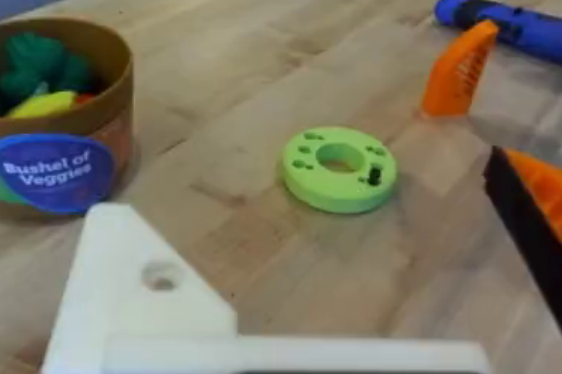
Which sits closer to the camera, the blue screwdriver or the small orange wedge, in this frame? -> The small orange wedge.
The small orange wedge width (inches)? -> About 1.7 inches.
Could you tell me how long the small orange wedge is in the real world (inches)? -> About 3.4 inches.
What's the camera's distance to the bucket (inches)? -> About 13.2 inches.
